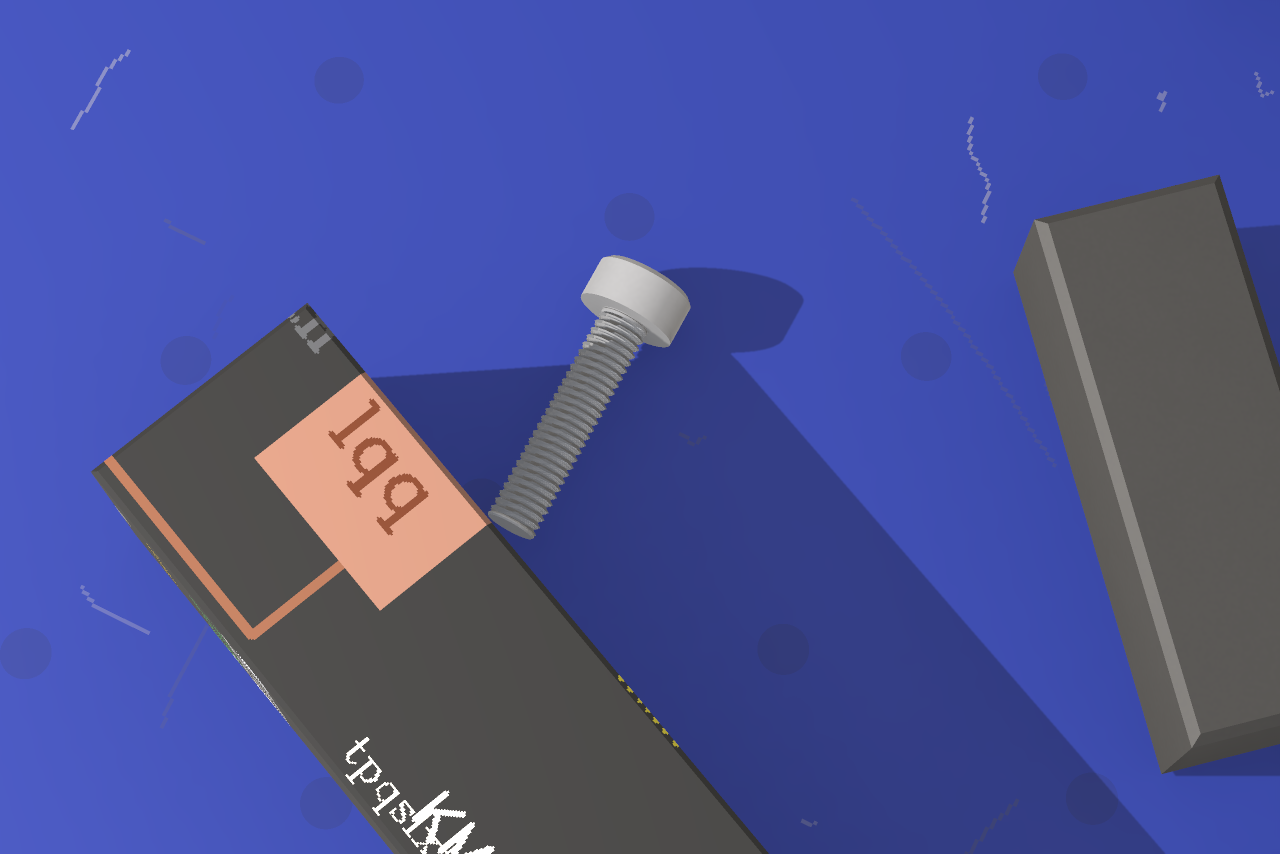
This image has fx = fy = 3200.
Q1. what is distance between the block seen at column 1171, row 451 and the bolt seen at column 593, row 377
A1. 8.5 centimetres

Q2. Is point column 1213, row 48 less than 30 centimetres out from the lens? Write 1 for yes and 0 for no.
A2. 0

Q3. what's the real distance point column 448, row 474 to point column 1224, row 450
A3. 10.9 centimetres

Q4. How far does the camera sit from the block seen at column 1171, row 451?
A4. 45.1 centimetres

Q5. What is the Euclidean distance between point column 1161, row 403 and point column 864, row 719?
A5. 6.4 centimetres

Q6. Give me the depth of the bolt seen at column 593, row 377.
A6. 47.2 centimetres

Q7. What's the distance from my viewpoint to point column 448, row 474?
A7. 43.6 centimetres

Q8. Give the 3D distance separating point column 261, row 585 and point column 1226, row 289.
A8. 14.3 centimetres

